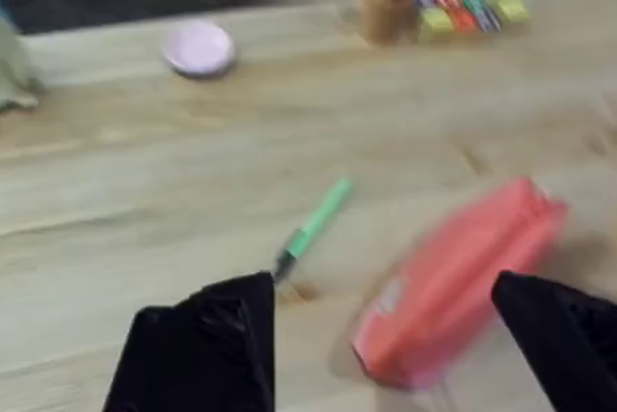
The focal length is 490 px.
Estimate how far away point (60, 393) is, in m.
0.42
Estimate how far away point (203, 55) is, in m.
0.59
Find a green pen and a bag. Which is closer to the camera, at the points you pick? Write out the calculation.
Green pen: at (314, 226), depth ≈ 49.8 cm
Bag: at (454, 278), depth ≈ 40.2 cm
Compare the depths: 40.2 < 49.8
Closer to the camera: bag
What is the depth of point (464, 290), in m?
0.40
